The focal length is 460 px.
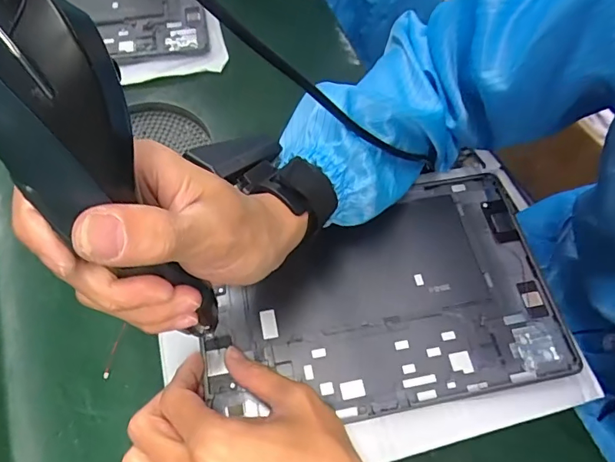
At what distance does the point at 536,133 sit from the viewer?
327mm

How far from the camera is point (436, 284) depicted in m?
0.348

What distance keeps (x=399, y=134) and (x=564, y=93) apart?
10.2 centimetres

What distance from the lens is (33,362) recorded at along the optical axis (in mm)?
309

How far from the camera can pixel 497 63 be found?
0.949ft

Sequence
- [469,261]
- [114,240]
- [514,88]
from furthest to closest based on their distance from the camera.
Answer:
[469,261]
[514,88]
[114,240]

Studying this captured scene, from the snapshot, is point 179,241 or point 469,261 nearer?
point 179,241

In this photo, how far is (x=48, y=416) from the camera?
29.9cm

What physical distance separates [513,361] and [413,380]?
72 mm

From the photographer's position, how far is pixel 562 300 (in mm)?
441

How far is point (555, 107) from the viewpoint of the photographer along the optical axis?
0.941ft

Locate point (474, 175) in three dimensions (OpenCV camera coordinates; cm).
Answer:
(14.0, -4.6, 38.8)

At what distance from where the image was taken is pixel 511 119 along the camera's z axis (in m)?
0.313

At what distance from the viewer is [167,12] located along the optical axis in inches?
18.56

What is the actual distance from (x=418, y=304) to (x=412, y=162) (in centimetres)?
10.6

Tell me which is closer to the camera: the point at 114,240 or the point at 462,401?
the point at 114,240

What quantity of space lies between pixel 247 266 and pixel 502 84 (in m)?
0.197

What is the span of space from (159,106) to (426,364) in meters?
0.300

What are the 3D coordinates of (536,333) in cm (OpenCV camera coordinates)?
(16.4, 7.3, 33.1)

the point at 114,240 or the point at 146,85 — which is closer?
the point at 114,240

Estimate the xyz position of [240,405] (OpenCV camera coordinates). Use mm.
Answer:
(-44, 114, 303)

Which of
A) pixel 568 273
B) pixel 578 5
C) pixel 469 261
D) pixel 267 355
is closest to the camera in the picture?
pixel 578 5

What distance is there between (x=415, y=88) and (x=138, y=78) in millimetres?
260
